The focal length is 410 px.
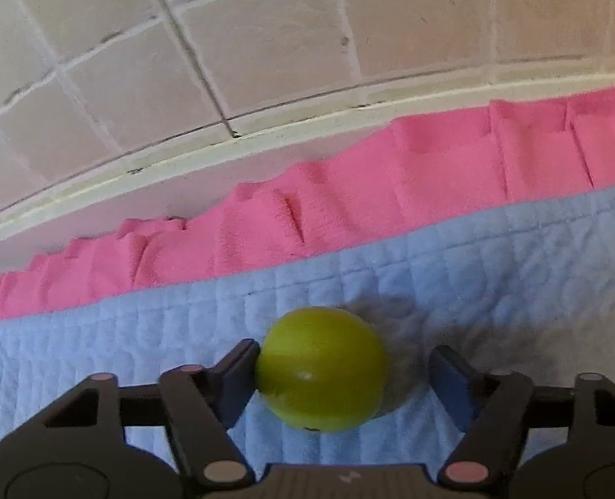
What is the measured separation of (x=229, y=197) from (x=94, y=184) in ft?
0.333

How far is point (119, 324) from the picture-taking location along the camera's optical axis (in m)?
0.200

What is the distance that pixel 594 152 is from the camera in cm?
16.7

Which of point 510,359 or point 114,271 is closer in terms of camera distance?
point 510,359

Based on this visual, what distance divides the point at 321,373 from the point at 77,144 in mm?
206

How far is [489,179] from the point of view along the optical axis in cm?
17.7

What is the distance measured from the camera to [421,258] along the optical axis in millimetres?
169

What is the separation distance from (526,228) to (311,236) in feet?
0.322

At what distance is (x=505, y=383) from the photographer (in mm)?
81

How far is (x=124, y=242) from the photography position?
22.6cm

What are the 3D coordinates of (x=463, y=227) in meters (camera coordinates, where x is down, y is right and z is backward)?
(-0.009, 0.066, -0.169)

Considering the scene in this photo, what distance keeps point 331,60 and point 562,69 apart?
12.8 cm

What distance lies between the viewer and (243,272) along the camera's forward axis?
19.4 centimetres

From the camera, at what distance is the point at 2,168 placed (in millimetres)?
232

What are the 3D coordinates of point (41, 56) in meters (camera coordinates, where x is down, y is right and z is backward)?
(-0.102, -0.146, -0.172)

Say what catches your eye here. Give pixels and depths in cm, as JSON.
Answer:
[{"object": "pink frill", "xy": [402, 192], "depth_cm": 18.9}, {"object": "blanket", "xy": [595, 248], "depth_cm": 14.7}, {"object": "green fruit", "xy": [322, 369], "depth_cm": 12.5}]

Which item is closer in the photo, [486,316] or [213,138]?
[486,316]

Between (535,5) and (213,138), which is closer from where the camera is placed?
(535,5)
